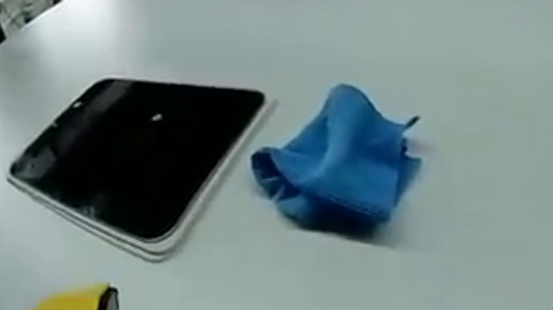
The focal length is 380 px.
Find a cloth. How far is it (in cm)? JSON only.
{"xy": [341, 161], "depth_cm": 20.1}
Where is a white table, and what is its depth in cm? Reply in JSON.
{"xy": [530, 229], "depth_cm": 18.5}
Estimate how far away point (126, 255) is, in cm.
20.5
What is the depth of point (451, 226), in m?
0.198
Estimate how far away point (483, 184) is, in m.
0.216
